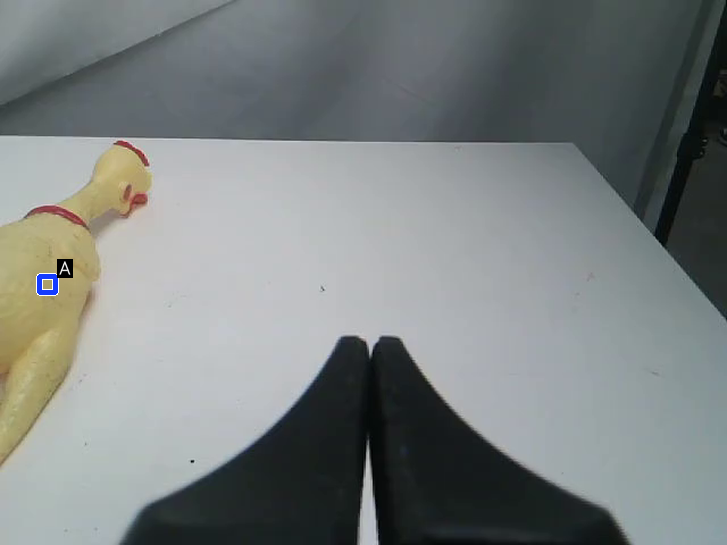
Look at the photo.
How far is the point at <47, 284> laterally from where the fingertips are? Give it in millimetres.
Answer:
195 to the left
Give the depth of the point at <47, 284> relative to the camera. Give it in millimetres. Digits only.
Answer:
352
